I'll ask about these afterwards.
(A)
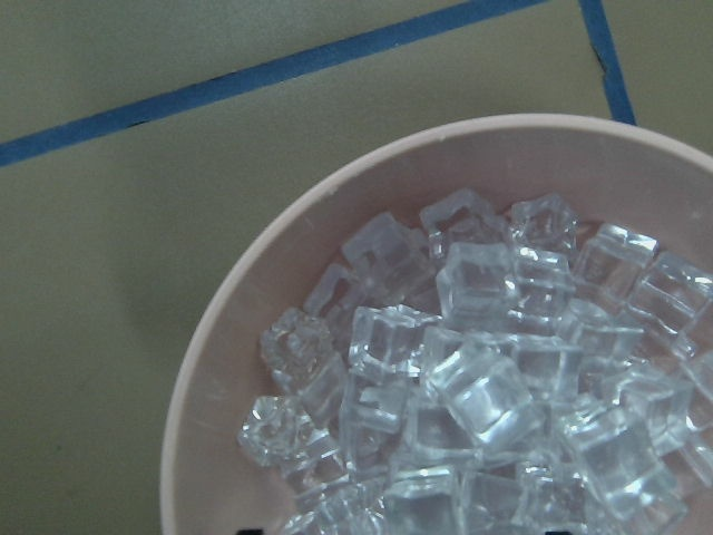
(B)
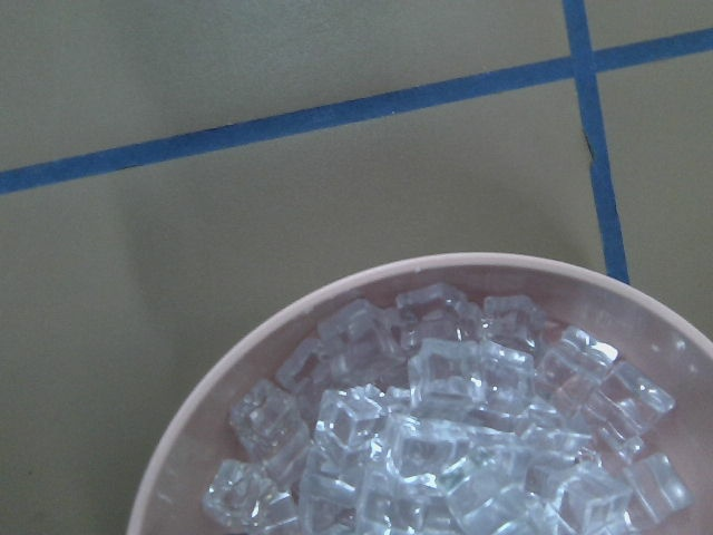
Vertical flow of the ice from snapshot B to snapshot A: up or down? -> Up
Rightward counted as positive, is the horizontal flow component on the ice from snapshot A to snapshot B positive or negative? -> Negative
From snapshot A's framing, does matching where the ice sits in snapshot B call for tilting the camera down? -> No
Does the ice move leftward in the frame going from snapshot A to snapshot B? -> Yes
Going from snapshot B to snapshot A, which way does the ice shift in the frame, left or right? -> Right
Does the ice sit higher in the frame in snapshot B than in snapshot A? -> No
